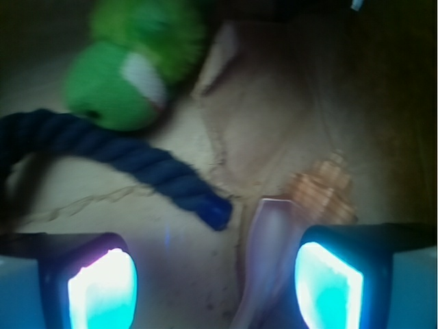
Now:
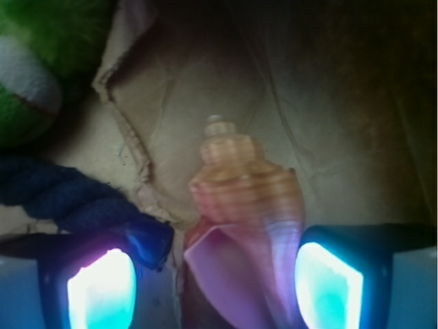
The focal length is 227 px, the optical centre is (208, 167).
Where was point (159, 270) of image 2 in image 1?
[220, 230]
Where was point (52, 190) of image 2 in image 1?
[155, 164]
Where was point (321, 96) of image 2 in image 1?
[357, 111]
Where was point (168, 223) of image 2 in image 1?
[230, 196]
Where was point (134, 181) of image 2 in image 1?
[208, 163]
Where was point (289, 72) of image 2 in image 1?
[333, 91]
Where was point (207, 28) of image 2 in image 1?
[272, 52]
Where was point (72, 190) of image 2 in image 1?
[168, 165]
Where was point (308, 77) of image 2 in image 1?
[348, 96]
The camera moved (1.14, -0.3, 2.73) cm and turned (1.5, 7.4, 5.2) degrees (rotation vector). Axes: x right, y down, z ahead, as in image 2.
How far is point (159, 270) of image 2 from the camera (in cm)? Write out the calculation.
In image 1: (220, 230)
Lens distortion: small
Corrected for the turn = (220, 230) rotated by (-1.5, -7.4, -5.2) degrees = (197, 236)
Parallax in x = 197 - 159 = 38 px
Pixels from centre = 197 - 208 = -11 px
Depth = (focal length * move right - pixels from centre * move ahead) / parallax = (227 * 1.14 - (-11) * 2.73) / 38 = (258.78 - (-30.03)) / 38 = 288.81 / 38 = 7.6 cm
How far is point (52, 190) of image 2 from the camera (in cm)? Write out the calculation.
In image 1: (155, 164)
Lens distortion: too large to triangulate
Depth ~ 6.3 cm
